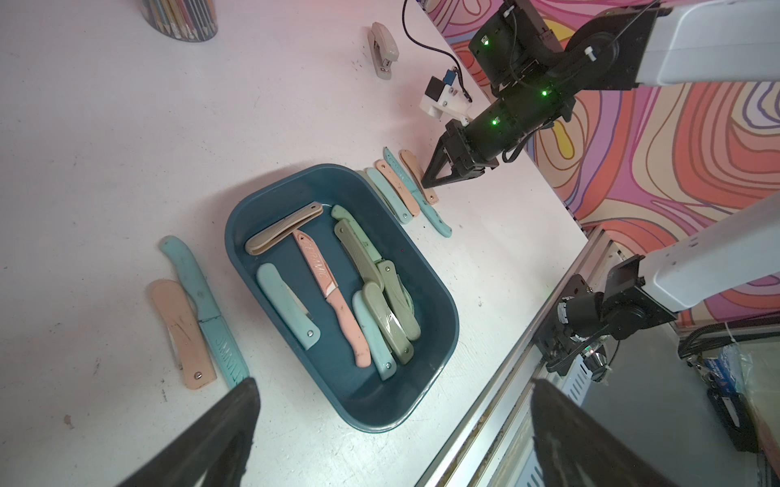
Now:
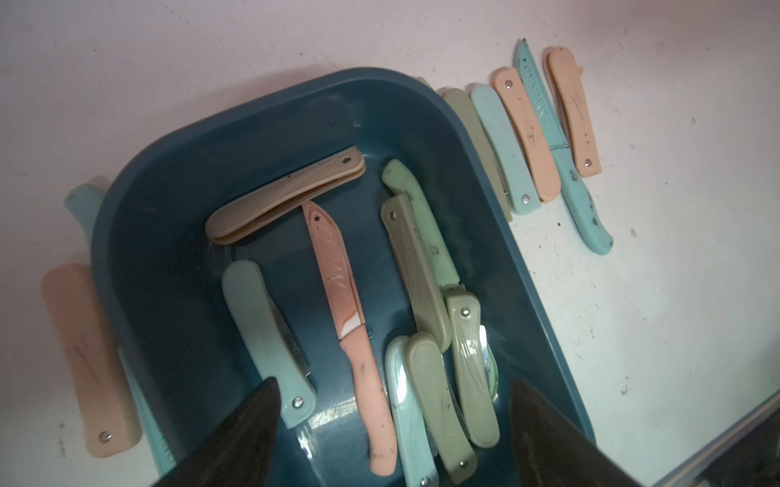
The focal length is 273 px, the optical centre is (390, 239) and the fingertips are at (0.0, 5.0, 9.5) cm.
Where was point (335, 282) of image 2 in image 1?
[317, 268]
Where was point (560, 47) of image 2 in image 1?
[405, 149]
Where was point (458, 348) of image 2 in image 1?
[389, 289]
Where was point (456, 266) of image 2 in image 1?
[378, 250]
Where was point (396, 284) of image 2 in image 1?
[350, 266]
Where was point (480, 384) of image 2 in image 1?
[405, 306]
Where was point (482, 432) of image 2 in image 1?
[411, 331]
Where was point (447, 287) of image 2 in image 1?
[376, 261]
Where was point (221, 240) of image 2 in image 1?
[255, 252]
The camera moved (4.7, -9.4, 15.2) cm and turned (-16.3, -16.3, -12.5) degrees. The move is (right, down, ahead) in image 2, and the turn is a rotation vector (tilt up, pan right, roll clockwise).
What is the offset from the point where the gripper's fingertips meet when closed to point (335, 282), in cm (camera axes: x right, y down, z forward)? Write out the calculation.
Match in image 1: (317, 268)
Lens distortion: small
With the camera's turn undone = (317, 268) rotated by (16.3, 16.3, 12.5) degrees = (400, 182)
Parallax in y = 182 − 282 = -100 px
Pixels from centre = 182 − 239 = -57 px
Depth = (focal length × move down − pixels from centre × move ahead) / parallax = (273 × (-9.4) − (-57) × 15.2) / (-100) = (-2566.2 − (-866.4)) / (-100) = -1699.8 / (-100) = 17.0 cm
Right of the camera ≈ -3.4 cm
Down from the camera ≈ 2.5 cm
Offset = (right, down, depth) − fingertips = (-3.4, 2.5, 17.0) − (0.0, 5.0, 9.5) = (-3.4, -2.5, 7.5) cm
Between the fingers? no
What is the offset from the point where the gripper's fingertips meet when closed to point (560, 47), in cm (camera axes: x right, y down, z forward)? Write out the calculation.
Match in image 1: (405, 149)
Lens distortion: small, but non-square pixels can throw off triangulation
Depth ≈ 21.3 cm
Right of the camera ≈ 13.3 cm
Down from the camera ≈ -14.1 cm
Offset = (right, down, depth) − fingertips = (13.3, -14.1, 21.3) − (0.0, 5.0, 9.5) = (13.3, -19.1, 11.8) cm
Between the fingers? no
